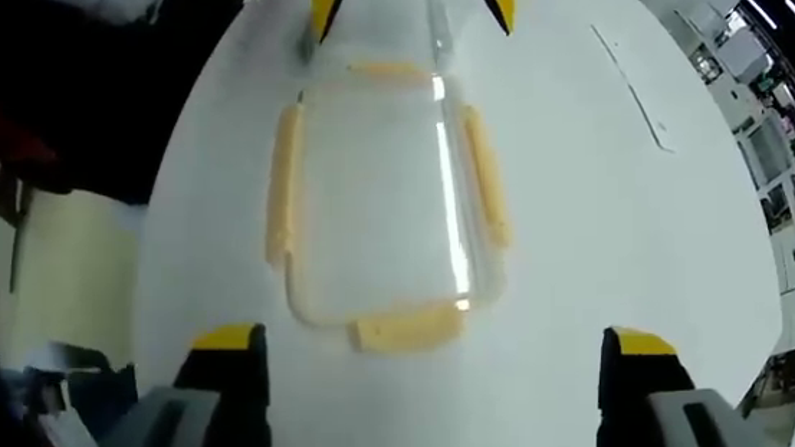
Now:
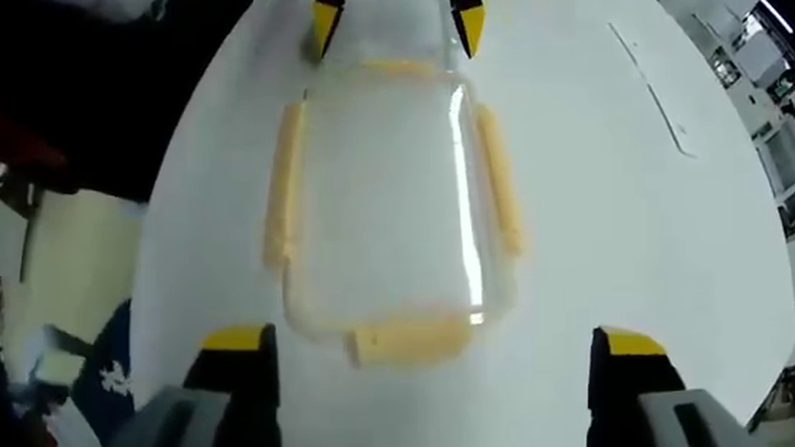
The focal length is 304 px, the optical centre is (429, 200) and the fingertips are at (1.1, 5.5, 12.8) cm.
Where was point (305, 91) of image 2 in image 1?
[300, 93]
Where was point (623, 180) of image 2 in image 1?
[604, 176]
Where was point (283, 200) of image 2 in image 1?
[284, 198]
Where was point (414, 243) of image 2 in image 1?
[407, 237]
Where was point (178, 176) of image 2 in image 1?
[176, 177]
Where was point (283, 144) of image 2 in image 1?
[282, 145]
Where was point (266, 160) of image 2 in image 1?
[265, 160]
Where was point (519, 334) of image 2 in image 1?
[507, 321]
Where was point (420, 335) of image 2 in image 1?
[416, 324]
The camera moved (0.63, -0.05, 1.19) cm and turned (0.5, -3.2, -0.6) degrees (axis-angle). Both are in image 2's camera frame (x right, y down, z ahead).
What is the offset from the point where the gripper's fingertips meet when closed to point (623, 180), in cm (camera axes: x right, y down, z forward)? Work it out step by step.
Match in image 1: (604, 176)
Lens distortion: too large to triangulate
Depth by eye ~ 24.9 cm
Right of the camera ~ 18.6 cm
Down from the camera ~ -2.0 cm
Offset = (right, down, depth) - fingertips = (18.6, -2.0, 24.9) - (1.1, 5.5, 12.8) = (17.5, -7.5, 12.1) cm
Between the fingers? no
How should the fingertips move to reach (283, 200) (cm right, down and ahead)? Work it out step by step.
Match in image 1: (284, 198)
Lens distortion: small
With the camera's turn undone = (284, 198) rotated by (-0.5, 3.2, 0.6) degrees = (304, 199)
Parallax in x = 304 - 283 = 21 px
Pixels from centre = 304 - 429 = -125 px
Depth = (focal length * move right - pixels from centre * move ahead) / parallax = (304 * 0.63 - (-125) * 1.19) / 21 = (191.52 - (-148.75)) / 21 = 340.27 / 21 = 16.2 cm
Right of the camera ~ -8.5 cm
Down from the camera ~ 0.0 cm
Offset = (right, down, depth) - fingertips = (-8.5, 0.0, 16.2) - (1.1, 5.5, 12.8) = (-9.6, -5.5, 3.4) cm
Between the fingers? no
